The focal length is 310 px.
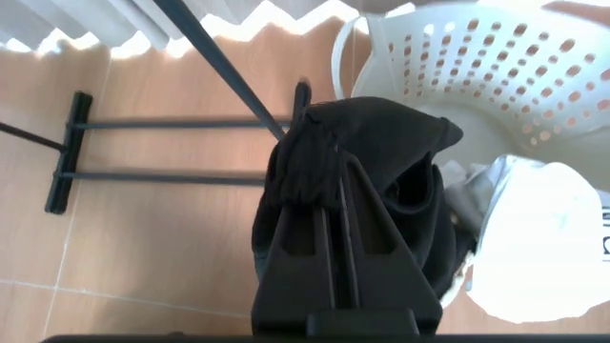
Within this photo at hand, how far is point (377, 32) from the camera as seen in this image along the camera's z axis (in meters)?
0.501

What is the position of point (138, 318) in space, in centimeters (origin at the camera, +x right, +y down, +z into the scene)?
(-43.7, 39.4, 81.4)

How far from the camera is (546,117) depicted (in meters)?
0.581

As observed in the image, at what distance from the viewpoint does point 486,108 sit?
688mm

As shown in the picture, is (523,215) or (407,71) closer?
(523,215)

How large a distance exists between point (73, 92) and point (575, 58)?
1365mm

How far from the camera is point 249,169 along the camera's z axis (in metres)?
0.851

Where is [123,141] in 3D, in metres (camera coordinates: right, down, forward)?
(-0.567, -0.090, 0.973)

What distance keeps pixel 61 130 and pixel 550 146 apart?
1.372 metres

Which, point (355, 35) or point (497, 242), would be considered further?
point (355, 35)

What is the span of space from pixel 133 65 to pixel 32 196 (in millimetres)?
539

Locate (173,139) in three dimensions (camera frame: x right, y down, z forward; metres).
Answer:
(-0.390, -0.092, 0.932)

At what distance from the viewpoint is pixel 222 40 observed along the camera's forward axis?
98.9cm

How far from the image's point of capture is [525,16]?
0.478 m

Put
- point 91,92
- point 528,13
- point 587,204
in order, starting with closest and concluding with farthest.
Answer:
point 587,204
point 528,13
point 91,92

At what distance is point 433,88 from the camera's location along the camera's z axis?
0.692 metres

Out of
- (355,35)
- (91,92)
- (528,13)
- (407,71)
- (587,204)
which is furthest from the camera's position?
(91,92)

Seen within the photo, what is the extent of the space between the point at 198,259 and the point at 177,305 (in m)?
0.126

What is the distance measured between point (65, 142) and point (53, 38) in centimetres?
44.7

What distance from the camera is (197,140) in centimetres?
91.2

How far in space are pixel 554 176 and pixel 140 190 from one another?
3.134ft

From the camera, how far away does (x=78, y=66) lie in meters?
1.103

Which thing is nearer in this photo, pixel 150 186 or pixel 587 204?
pixel 587 204
